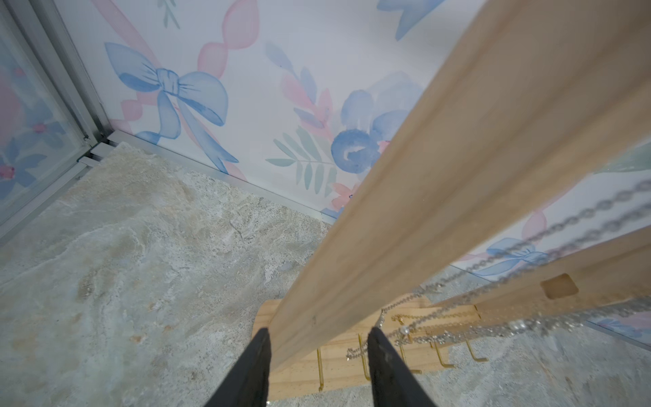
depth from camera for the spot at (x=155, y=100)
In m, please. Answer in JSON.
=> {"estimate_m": 0.290}
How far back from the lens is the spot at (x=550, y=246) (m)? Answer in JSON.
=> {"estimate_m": 0.335}
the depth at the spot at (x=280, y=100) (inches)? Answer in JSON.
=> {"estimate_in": 10.0}
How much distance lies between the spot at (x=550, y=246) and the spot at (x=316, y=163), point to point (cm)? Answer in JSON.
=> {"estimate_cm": 36.3}
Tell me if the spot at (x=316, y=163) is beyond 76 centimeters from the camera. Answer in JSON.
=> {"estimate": false}
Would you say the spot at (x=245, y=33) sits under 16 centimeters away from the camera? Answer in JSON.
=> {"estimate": false}
